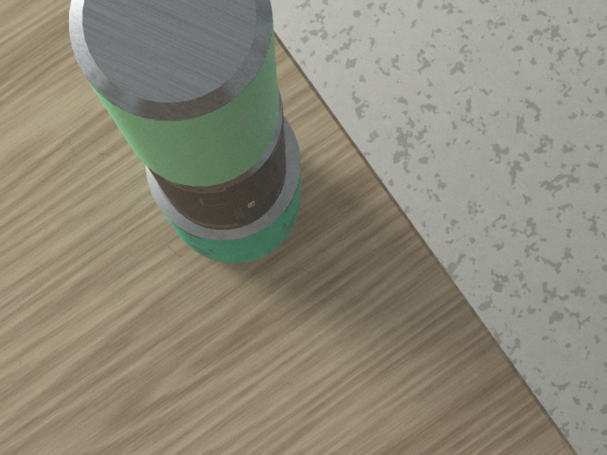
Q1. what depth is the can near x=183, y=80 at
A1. 41.3 cm.

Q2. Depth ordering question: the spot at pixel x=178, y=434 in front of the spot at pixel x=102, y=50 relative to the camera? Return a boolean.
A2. False

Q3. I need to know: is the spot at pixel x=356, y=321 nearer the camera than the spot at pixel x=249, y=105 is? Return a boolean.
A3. False

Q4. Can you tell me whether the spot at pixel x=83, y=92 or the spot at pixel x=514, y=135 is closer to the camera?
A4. The spot at pixel x=83, y=92.

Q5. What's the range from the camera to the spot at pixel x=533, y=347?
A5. 145.9 cm.

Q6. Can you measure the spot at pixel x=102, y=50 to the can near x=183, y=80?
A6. 2.3 cm.

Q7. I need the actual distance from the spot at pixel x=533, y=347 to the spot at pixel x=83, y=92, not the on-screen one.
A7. 74.5 cm.

